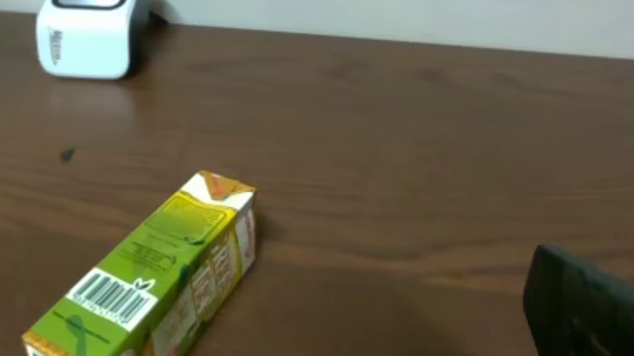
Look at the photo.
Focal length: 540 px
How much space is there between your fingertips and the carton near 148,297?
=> 147 mm
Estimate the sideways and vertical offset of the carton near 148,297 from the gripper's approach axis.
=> 42 mm to the left, 99 mm down
